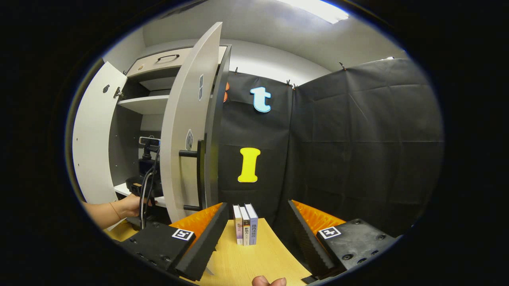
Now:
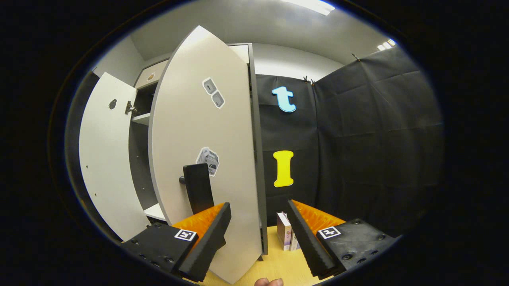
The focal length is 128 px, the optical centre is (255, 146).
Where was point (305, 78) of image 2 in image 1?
[288, 81]
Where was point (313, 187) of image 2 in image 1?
[277, 187]
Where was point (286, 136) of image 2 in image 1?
[256, 134]
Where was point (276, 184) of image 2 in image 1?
[239, 179]
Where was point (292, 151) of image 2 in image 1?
[259, 149]
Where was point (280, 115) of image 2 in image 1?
[253, 114]
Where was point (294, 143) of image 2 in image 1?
[262, 142]
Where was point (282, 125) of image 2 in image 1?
[254, 123]
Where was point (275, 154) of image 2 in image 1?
[242, 150]
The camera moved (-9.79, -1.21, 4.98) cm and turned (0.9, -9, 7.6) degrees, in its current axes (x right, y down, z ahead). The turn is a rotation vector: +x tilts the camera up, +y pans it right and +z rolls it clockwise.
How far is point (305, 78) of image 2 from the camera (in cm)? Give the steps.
In image 1: (288, 81)
Lens distortion: too large to triangulate
Estimated depth ≈ 114.7 cm
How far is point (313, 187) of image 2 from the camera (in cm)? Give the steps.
In image 1: (277, 187)
Lens distortion: too large to triangulate
Estimated depth ≈ 111.3 cm
